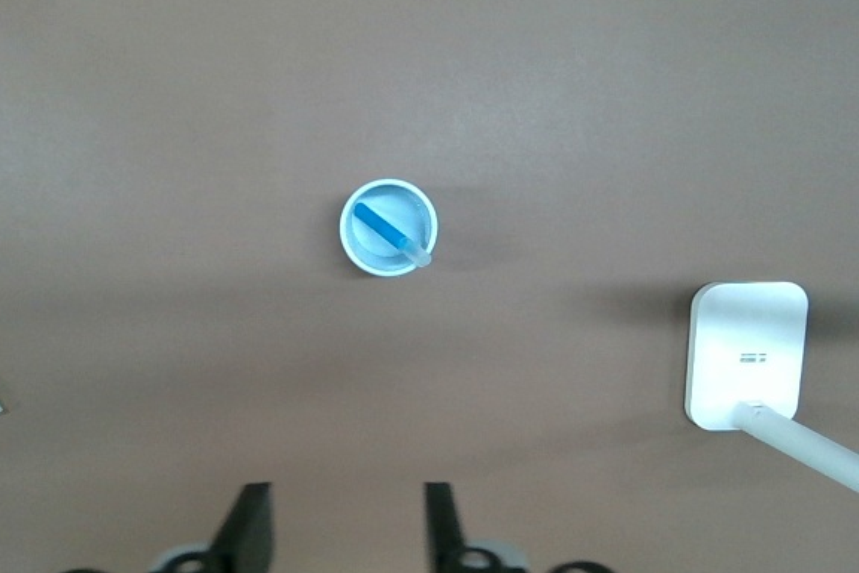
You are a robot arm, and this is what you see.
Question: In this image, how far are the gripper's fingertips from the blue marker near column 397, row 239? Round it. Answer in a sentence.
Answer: The gap is 18 inches.

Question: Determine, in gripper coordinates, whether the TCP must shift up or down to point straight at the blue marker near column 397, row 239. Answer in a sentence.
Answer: Move up.

